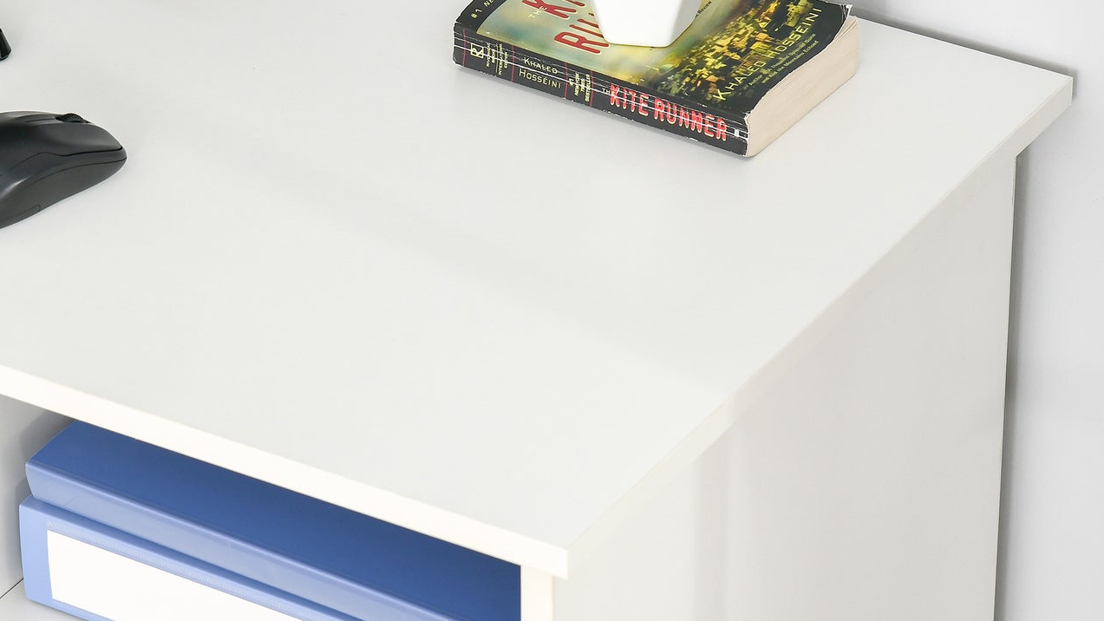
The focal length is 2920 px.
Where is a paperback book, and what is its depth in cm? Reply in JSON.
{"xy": [682, 78], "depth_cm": 144.6}
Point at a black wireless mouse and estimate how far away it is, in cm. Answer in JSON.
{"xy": [16, 167], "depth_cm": 136.1}
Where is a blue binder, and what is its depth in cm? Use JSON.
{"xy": [279, 588], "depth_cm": 138.9}
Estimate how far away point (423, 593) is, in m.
1.36
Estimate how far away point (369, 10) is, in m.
1.56
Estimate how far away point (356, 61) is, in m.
1.51
